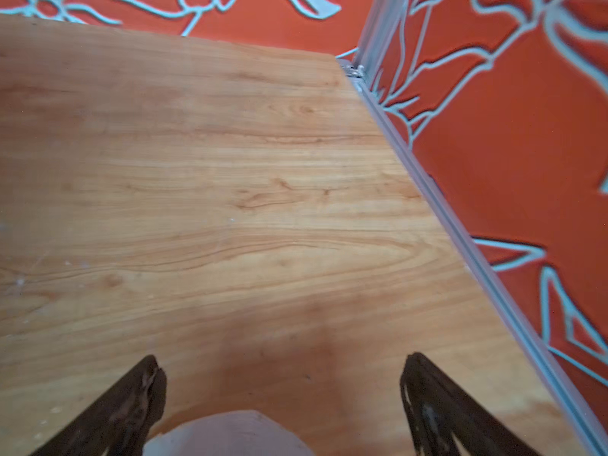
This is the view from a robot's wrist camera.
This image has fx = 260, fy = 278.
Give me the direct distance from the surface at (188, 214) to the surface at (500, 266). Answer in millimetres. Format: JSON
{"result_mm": 314}
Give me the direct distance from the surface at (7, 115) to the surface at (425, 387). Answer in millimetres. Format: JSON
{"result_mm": 332}
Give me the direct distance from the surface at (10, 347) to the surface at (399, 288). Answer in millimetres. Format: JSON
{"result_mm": 231}
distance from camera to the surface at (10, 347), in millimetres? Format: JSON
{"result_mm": 116}
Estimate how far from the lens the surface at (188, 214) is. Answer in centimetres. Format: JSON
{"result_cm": 18.4}
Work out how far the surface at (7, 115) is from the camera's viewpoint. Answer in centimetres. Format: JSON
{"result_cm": 19.1}
